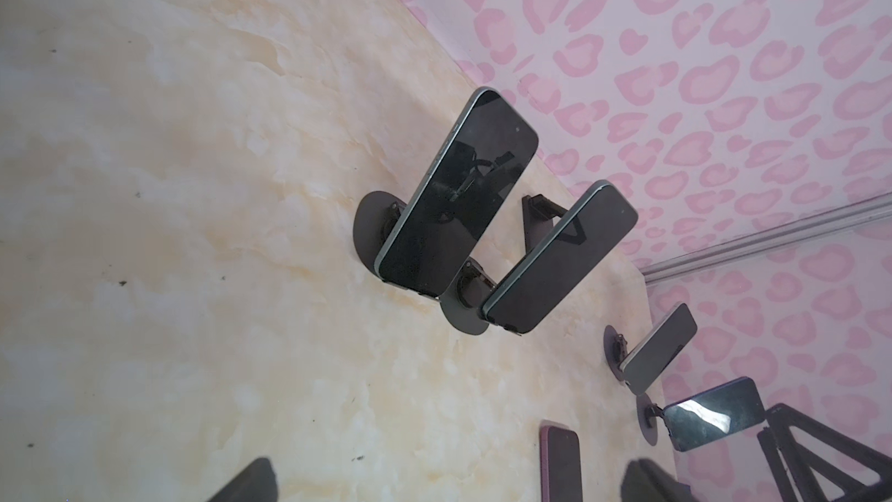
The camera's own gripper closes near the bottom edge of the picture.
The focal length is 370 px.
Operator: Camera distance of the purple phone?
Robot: That's 41.6 centimeters.
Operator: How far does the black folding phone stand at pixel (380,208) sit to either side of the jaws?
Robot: Estimate: 5.8 centimeters to the left.
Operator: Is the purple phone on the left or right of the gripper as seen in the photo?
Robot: From what I can see, right.
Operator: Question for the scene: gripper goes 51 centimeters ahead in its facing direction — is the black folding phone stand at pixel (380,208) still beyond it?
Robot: no
